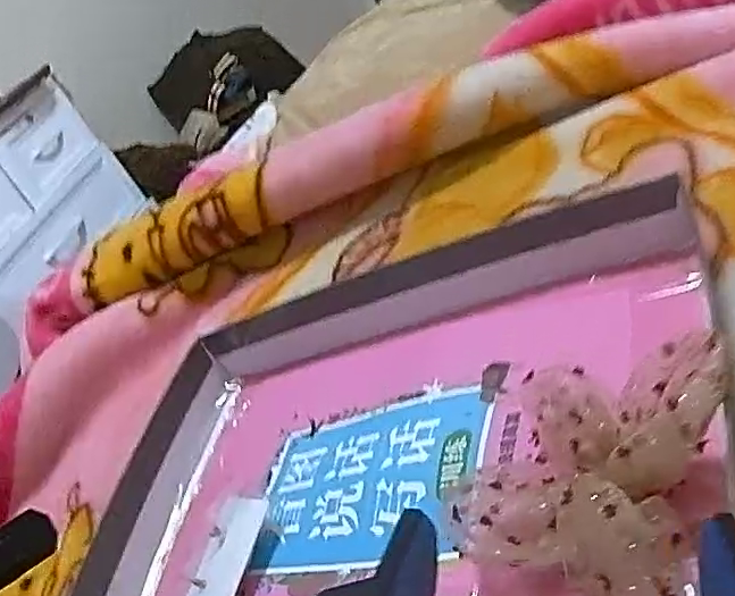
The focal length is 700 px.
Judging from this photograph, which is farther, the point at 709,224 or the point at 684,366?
the point at 709,224

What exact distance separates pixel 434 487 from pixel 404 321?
121 mm

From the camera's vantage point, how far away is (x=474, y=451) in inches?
10.72

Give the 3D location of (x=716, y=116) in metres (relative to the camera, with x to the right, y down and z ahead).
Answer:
(0.197, -0.111, 0.362)

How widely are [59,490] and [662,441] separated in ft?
1.547

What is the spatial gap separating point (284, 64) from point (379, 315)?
2072 millimetres

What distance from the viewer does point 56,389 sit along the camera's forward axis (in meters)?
0.537

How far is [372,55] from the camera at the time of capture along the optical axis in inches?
41.88

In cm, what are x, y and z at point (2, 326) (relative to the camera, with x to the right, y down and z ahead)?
(-74.8, 3.7, 127.2)

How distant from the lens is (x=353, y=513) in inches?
11.31

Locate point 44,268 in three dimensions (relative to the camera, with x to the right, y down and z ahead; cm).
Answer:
(-73.3, -7.8, 144.7)

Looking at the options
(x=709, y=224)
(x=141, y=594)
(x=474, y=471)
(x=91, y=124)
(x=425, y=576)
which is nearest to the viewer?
(x=425, y=576)

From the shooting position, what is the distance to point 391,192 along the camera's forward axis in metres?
0.526

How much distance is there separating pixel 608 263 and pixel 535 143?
6.33 inches

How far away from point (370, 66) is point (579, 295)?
78.4cm

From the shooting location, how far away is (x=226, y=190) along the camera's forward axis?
544 mm

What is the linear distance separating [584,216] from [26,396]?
46.1cm

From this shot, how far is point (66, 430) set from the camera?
0.535m

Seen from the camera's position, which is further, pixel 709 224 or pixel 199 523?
pixel 199 523

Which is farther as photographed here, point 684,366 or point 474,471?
point 474,471

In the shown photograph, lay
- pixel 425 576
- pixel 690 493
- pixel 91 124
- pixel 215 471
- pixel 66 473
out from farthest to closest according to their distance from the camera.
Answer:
pixel 91 124
pixel 66 473
pixel 215 471
pixel 690 493
pixel 425 576

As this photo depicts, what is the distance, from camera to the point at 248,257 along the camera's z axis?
58.2 centimetres

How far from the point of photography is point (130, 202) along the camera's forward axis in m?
1.661
